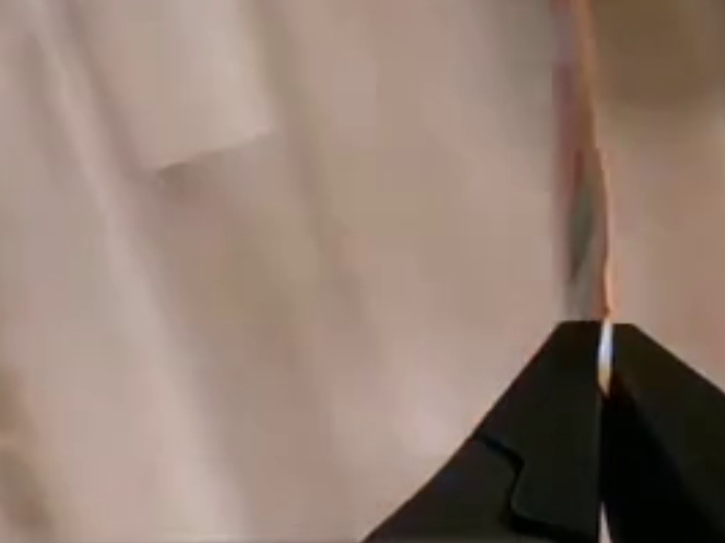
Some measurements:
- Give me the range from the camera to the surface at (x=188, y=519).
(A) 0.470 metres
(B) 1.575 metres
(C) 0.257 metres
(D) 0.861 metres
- C
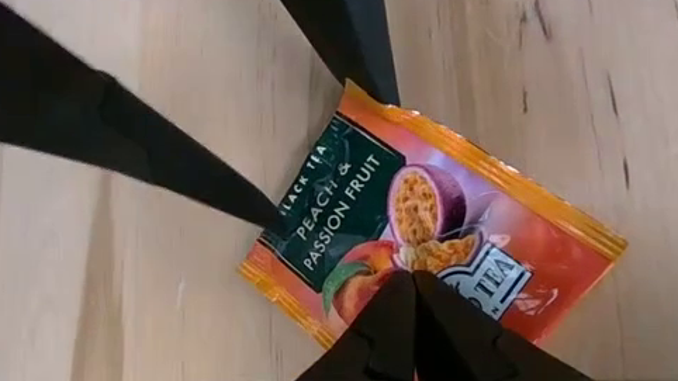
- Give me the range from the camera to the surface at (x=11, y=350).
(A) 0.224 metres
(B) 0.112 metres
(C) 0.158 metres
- C
